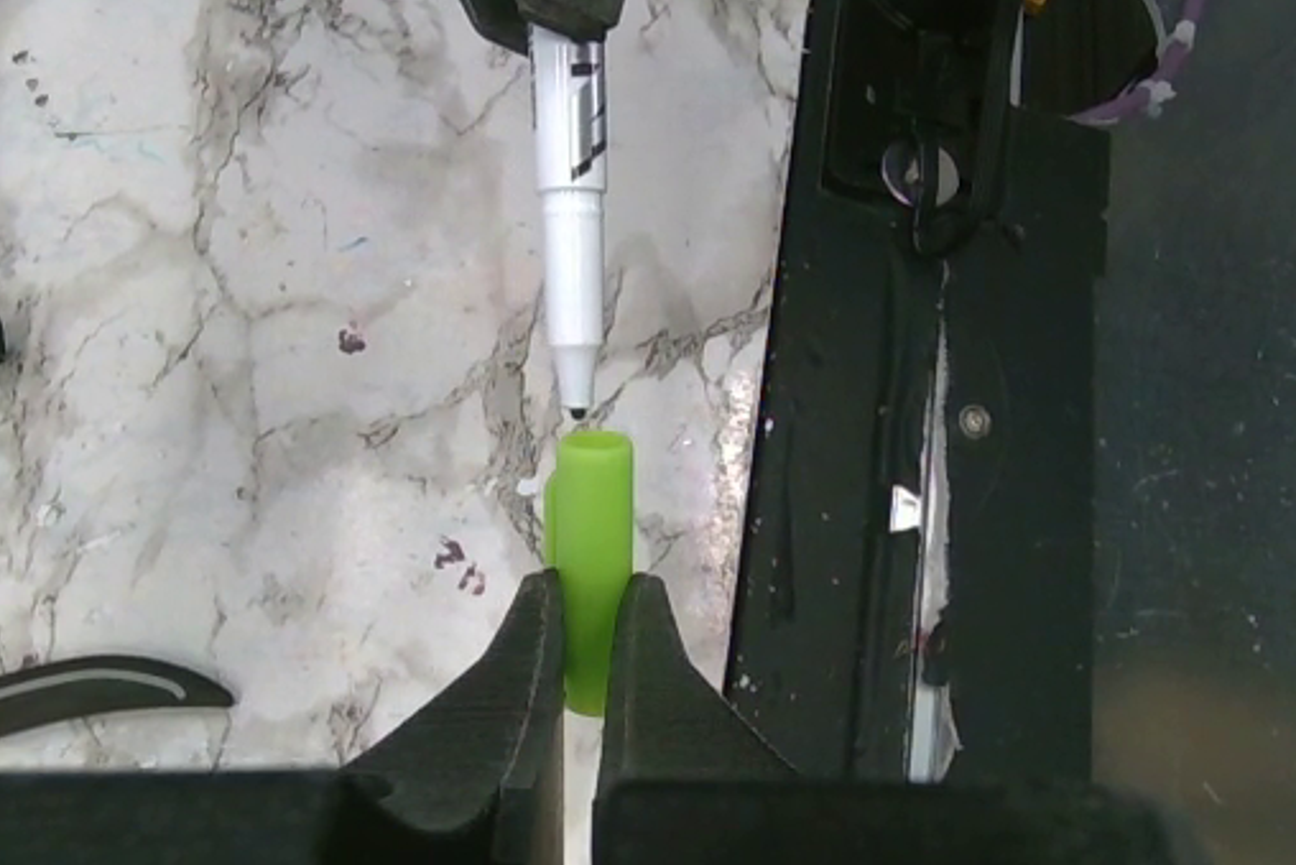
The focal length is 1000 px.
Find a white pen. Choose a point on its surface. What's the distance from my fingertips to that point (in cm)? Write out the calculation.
Where the fingertips would meet: at (600, 601), depth ≈ 14.9 cm
White pen: at (567, 67), depth ≈ 12.9 cm
Ahead = object depth − fingertip depth = 12.9 − 14.9 = -2.0 cm
Right of the fingertips ≈ -0.3 cm
Down from the fingertips ≈ -7.2 cm
Distance = √(ahead² + right² + down²) = √((-2.0)² + (-0.3)² + (-7.2)²) = 7.5 cm
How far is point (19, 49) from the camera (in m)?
0.342
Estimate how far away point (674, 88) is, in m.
0.377
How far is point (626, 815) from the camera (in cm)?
3.2
